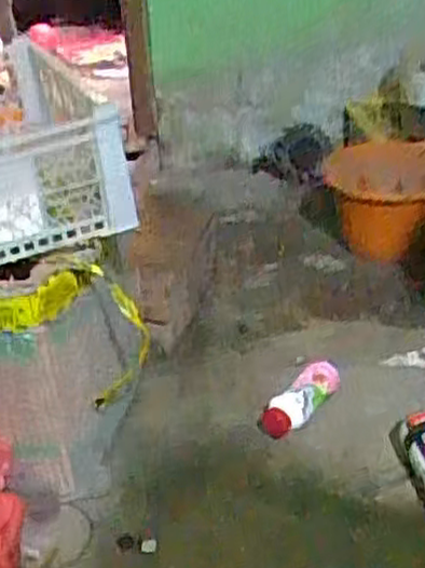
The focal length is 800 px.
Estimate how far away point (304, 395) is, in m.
1.09
